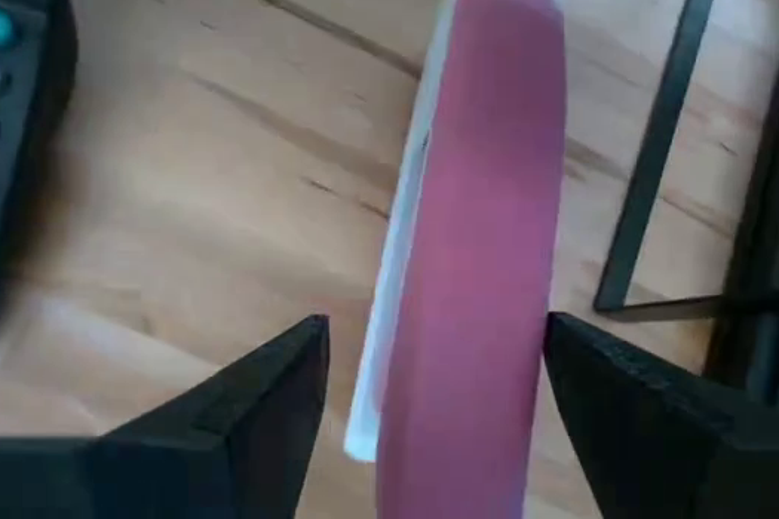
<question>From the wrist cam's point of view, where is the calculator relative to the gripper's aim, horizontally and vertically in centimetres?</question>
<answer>11.8 to the left and 6.7 up</answer>
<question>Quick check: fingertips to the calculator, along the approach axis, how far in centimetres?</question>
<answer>4.6</answer>
